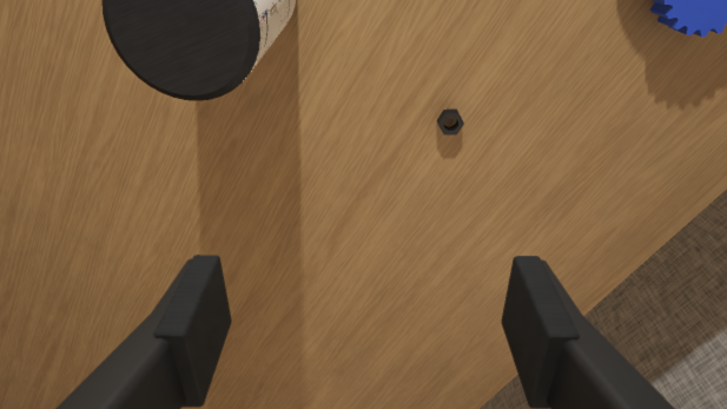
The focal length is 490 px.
[request] Quick one: depth of the nut at pixel (450,129) in centimetres? Leave out the unit.
[reply] 35.0
[request] Quick one: depth of the can at pixel (195,39) in centimetres? Leave out the unit.
[reply] 20.7
[request] Quick one: depth of pixel (126,277) in centimetres? Leave out the unit.
[reply] 43.4
[request] Quick one: depth of pixel (284,355) in centimetres? Leave out the unit.
[reply] 48.2
[request] Quick one: depth of pixel (323,160) in centimetres? Leave out the unit.
[reply] 37.1
[request] Quick one: depth of pixel (99,258) in centimetres? Leave out the unit.
[reply] 42.4
